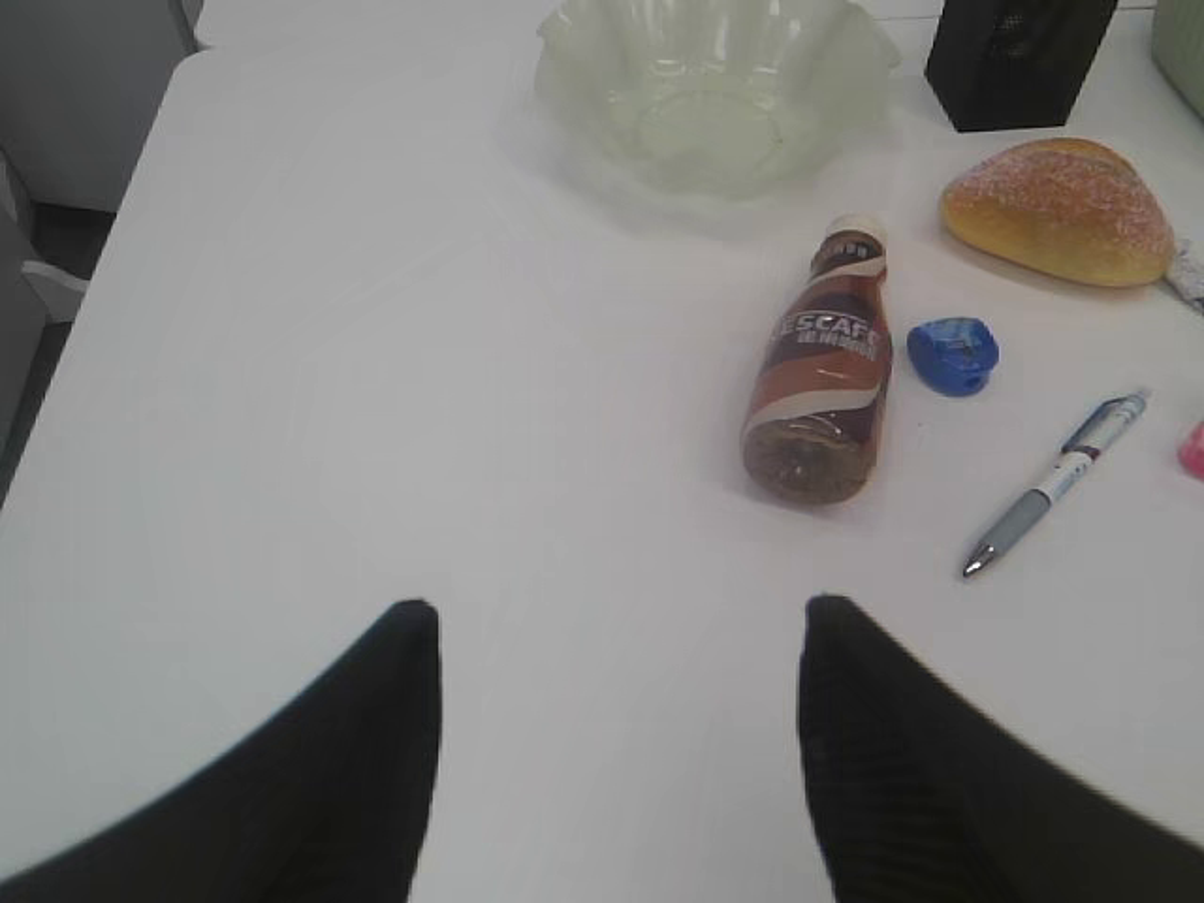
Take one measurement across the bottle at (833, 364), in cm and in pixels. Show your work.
Physical size ≈ 5.4 cm
Endpoints: (768, 348), (890, 379)
Size in pixels = √((890 − 768)² + (379 − 348)²) = 126 px
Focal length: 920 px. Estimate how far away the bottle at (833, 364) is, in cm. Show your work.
Depth = focal length × physical size ÷ size in pixels = 920 × 5.4 ÷ 126 = 39.4 cm
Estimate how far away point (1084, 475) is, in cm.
42.7
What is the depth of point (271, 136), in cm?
60.5
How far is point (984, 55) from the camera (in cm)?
55.2
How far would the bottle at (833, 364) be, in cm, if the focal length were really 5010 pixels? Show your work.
Depth = focal length × physical size ÷ size in pixels = 5010 × 5.4 ÷ 126 = 214.7 cm
